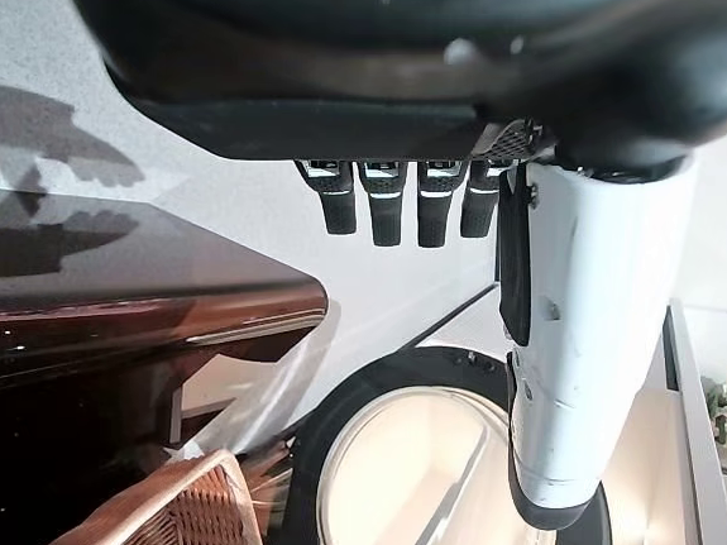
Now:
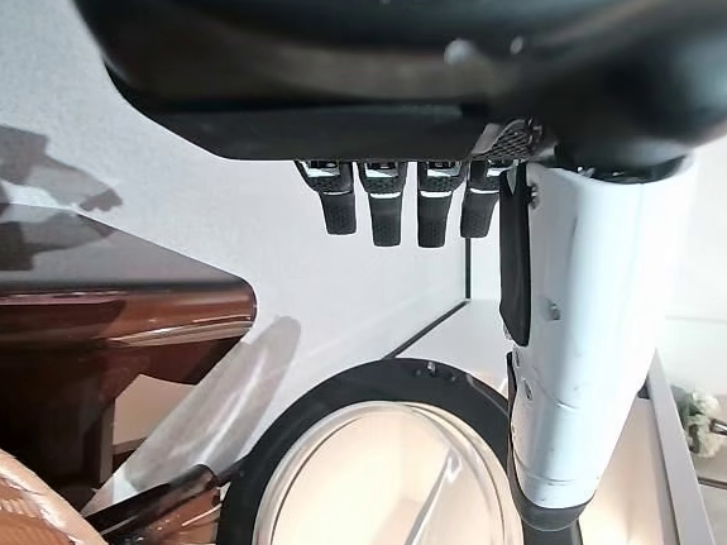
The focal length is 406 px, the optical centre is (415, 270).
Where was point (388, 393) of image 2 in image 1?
[432, 379]
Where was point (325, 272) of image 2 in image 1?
[365, 257]
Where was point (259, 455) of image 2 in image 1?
[313, 428]
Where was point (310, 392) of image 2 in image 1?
[357, 373]
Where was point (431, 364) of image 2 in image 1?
[471, 354]
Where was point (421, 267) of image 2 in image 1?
[451, 252]
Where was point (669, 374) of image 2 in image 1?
[701, 366]
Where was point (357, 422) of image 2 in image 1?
[402, 403]
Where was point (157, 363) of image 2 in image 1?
[245, 351]
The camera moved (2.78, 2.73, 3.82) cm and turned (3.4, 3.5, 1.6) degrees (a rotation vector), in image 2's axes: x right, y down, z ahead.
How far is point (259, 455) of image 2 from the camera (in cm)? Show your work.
Same point in image 1: (313, 428)
Lens distortion: small
With the camera's turn undone = (313, 428) rotated by (-3.4, -3.5, -1.6) degrees = (288, 463)
Disparity in x = 288 - 259 = 29 px
Pixels from centre = 288 - 415 = -127 px
Depth = (focal length · move right - pixels from centre · move ahead) / disparity = (406 · 2.78 - (-127) · 3.82) / 29 = (1128.68 - (-485.14)) / 29 = 1613.82 / 29 = 55.6 cm
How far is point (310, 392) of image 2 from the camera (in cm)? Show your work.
Same point in image 1: (357, 373)
Lens distortion: small
With the camera's turn undone = (357, 373) rotated by (-3.4, -3.5, -1.6) degrees = (334, 402)
Disparity in x = 334 - 310 = 24 px
Pixels from centre = 334 - 415 = -81 px
Depth = (focal length · move right - pixels from centre · move ahead) / disparity = (406 · 2.78 - (-81) · 3.82) / 24 = (1128.68 - (-309.42)) / 24 = 1438.1 / 24 = 59.9 cm
